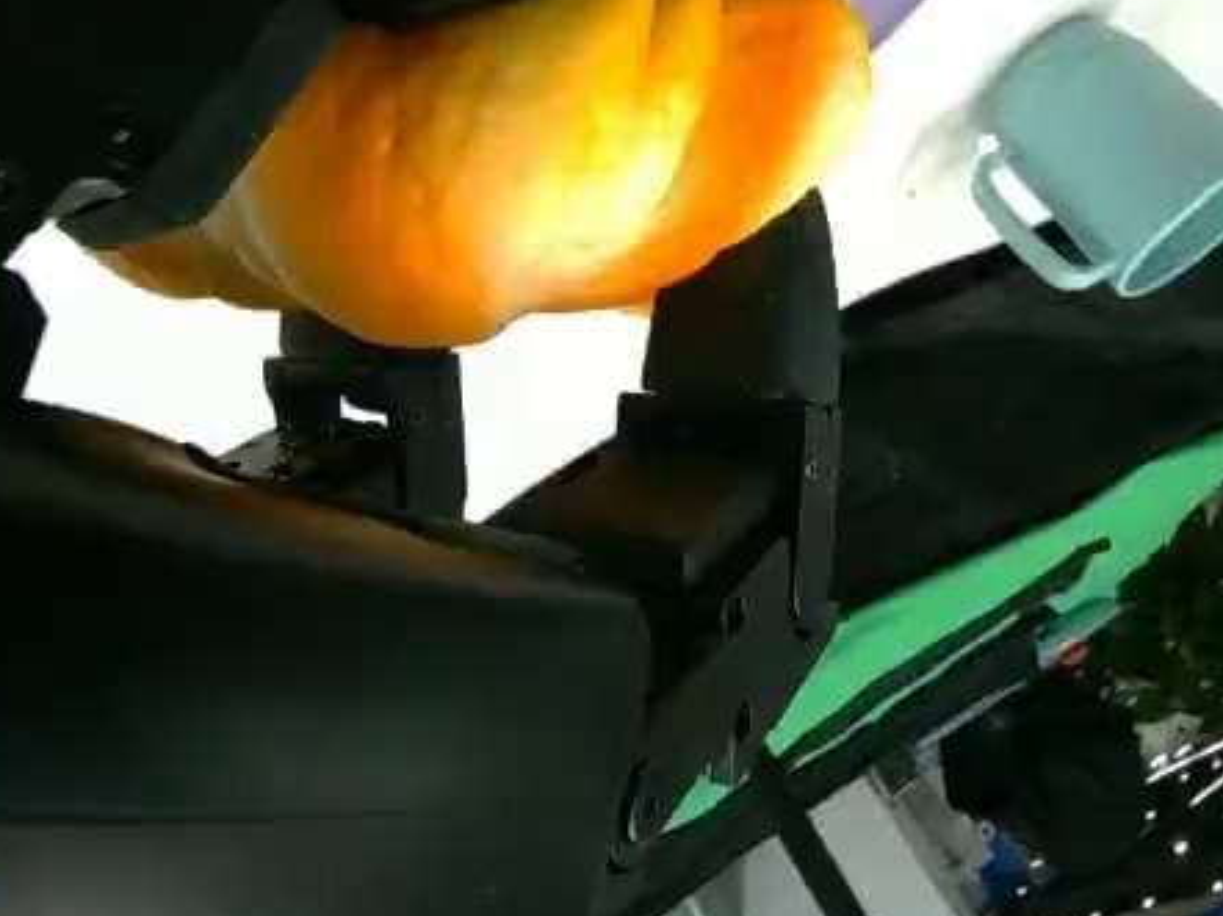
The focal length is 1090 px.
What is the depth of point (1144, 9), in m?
0.460
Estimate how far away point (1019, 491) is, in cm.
81.4
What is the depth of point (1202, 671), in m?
3.408
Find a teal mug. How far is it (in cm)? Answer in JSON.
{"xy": [1124, 150], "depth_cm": 40.6}
